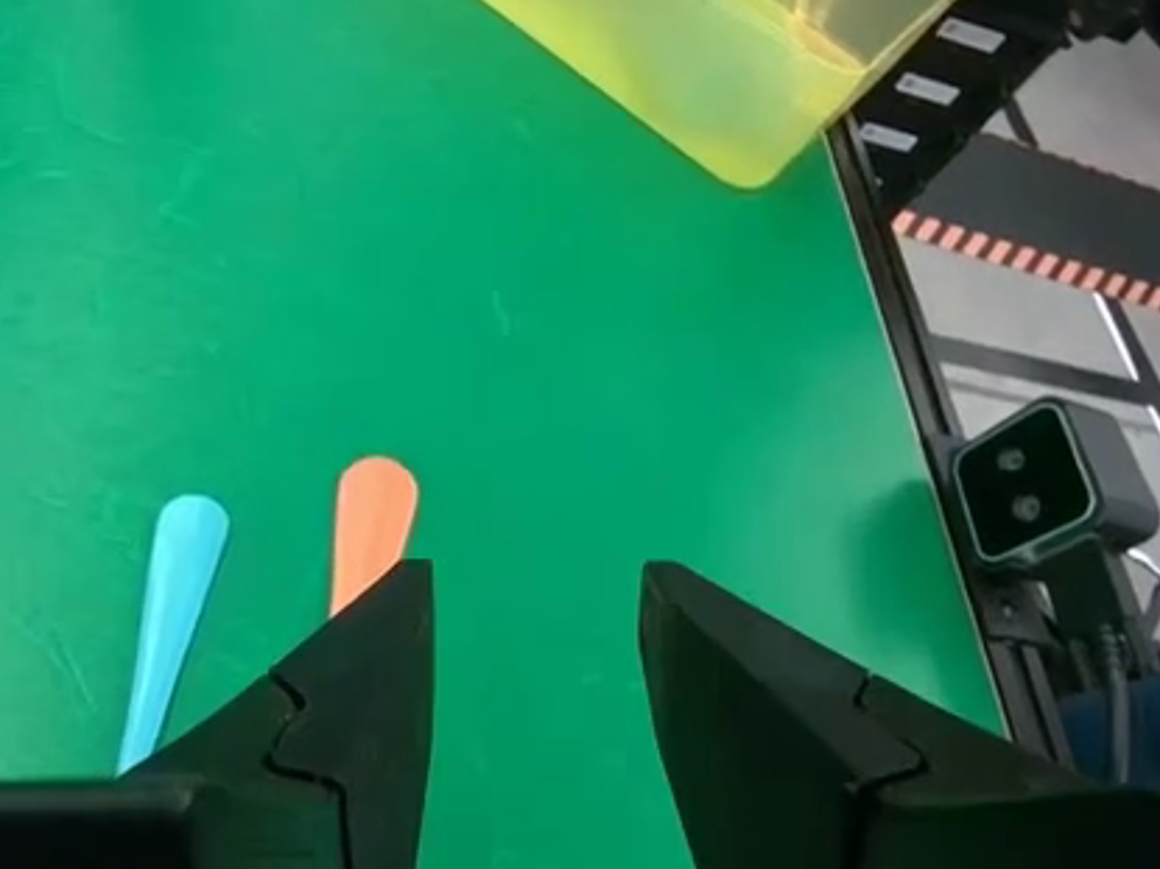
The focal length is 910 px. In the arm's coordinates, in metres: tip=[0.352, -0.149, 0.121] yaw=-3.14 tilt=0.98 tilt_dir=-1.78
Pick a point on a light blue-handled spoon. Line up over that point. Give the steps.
Light blue-handled spoon: at (174, 604)
Where the gripper would land: (342, 818)
Offset right in the picture ≈ -0.045 m
Offset up in the picture ≈ 0.045 m
Picture right, in the arm's axes = (cos(yaw), sin(yaw)) = (cos(-3.14), sin(-3.14)) = (-1.000, -0.002)
Picture up, in the arm's axes = (-sin(yaw), cos(yaw)) = (0.002, -1.000)
Move = offset right × picture right + offset up × picture up = -0.045 × (-1.000, -0.002) + 0.045 × (0.002, -1.000) = (0.045, -0.045) m
Target = tip + move = (0.352, -0.149) + (0.045, -0.045) = (0.397, -0.194) m
Length of the move = √(0.045² + (-0.045)²) = 0.064 m
Lined up before moving (within 0.02 m)? 0.064 ≥ 0.02, so no
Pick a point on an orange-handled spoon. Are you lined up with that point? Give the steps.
Orange-handled spoon: at (370, 526)
Where the gripper would land: (342, 818)
Offset right in the picture ≈ 0.001 m
Offset up in the picture ≈ 0.075 m
Picture right, in the arm's axes = (cos(yaw), sin(yaw)) = (cos(-3.14), sin(-3.14)) = (-1.000, -0.002)
Picture up, in the arm's axes = (-sin(yaw), cos(yaw)) = (0.002, -1.000)
Move = offset right × picture right + offset up × picture up = 0.001 × (-1.000, -0.002) + 0.075 × (0.002, -1.000) = (-0.001, -0.075) m
Target = tip + move = (0.352, -0.149) + (-0.001, -0.075) = (0.351, -0.224) m
Length of the move = √((-0.001)² + (-0.075)²) = 0.075 m
Lined up (within 0.02 m)? 0.075 ≥ 0.02, so no
